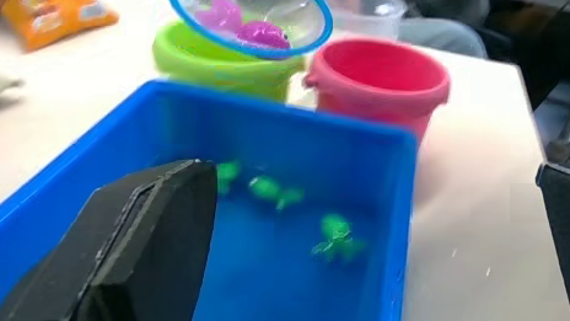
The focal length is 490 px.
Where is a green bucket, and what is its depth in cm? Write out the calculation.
Pixel: (189, 58)
Edges: (153, 43), (287, 83)
Size in the image = √((287 - 153)² + (83 - 43)²) = 140 px
Real size ≈ 9.9 cm
Depth = focal length · real size / size in the image = 490 · 9.9 / 140 = 34.6 cm
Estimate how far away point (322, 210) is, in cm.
35.6
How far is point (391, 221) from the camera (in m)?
0.269
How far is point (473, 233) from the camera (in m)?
0.389
